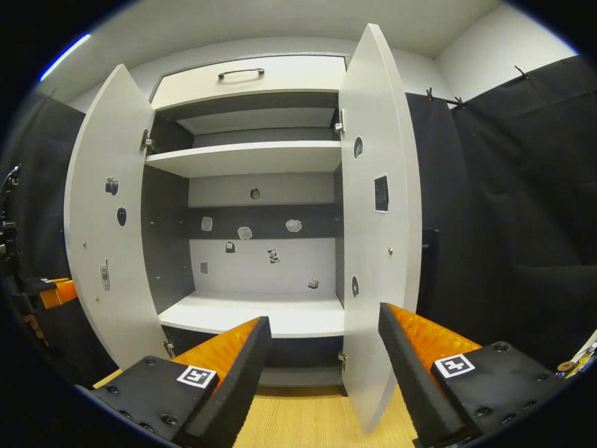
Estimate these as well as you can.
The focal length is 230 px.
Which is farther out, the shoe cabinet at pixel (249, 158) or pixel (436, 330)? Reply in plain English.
Seen from the camera, of the shoe cabinet at pixel (249, 158) and pixel (436, 330) the further one is the shoe cabinet at pixel (249, 158).
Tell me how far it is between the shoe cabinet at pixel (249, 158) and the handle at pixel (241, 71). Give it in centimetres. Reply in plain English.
As the crow flies, the shoe cabinet at pixel (249, 158) to the handle at pixel (241, 71) is 28.7 centimeters.
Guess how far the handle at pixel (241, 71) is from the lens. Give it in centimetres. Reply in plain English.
Relative to the camera, the handle at pixel (241, 71) sits at a depth of 45.2 centimeters.
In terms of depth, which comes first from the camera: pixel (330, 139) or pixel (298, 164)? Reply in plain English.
Of the two, pixel (330, 139) and pixel (298, 164), the one nearest the camera is pixel (298, 164).
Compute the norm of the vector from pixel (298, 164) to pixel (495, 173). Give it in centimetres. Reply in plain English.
Measured in 3D, the distance from pixel (298, 164) to pixel (495, 173) is 106.8 centimeters.
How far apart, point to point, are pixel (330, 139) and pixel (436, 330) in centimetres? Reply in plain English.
Pixel (436, 330) lies at a distance from pixel (330, 139) of about 80.0 centimeters.
